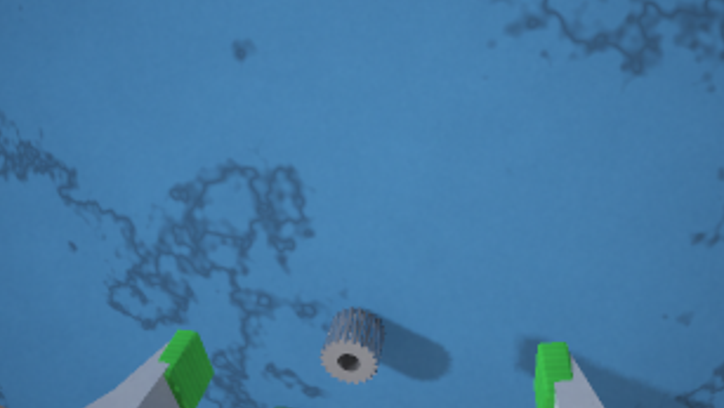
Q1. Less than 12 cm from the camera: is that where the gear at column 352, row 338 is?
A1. no

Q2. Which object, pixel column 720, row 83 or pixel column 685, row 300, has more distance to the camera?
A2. pixel column 685, row 300

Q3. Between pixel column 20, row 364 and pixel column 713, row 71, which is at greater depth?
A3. pixel column 20, row 364

